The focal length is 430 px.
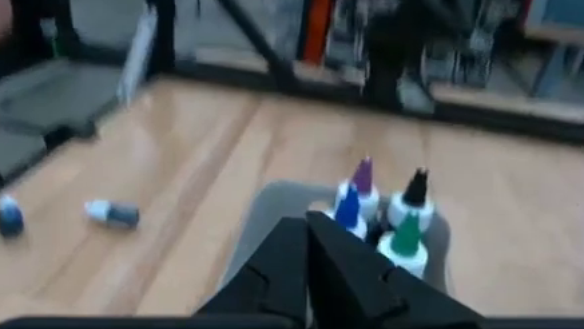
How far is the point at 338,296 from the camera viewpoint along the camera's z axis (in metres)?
0.076

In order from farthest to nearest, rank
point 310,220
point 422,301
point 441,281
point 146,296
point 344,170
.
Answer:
point 344,170 → point 146,296 → point 441,281 → point 310,220 → point 422,301

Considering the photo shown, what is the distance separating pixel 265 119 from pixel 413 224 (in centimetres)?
39.6

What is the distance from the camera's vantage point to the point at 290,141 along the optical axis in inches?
21.95

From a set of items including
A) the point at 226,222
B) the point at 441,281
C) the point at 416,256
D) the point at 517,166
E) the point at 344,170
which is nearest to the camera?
the point at 416,256

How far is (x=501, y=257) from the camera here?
0.406 metres

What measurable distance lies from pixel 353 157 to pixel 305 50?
2.172 meters

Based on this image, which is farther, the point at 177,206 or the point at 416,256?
the point at 177,206

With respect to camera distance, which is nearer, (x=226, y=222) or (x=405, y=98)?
(x=226, y=222)

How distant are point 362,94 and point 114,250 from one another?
0.455 m

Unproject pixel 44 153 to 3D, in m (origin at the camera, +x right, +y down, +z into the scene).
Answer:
(-0.276, -0.012, 0.461)

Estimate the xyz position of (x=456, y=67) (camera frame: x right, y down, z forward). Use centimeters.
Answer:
(79.9, -47.5, 215.6)

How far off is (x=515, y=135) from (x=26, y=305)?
2.126 ft

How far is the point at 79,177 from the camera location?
43.1 cm

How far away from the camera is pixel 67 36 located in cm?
73.3

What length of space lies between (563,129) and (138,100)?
2.054 feet

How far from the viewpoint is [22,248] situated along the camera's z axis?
33.5 cm

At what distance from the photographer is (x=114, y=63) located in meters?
0.716

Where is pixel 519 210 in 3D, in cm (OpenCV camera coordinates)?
(24.3, 4.9, 48.1)

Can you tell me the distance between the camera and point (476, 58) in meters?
2.132

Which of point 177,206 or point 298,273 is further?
point 177,206

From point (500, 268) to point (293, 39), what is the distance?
242.8 centimetres

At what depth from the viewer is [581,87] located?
3340mm
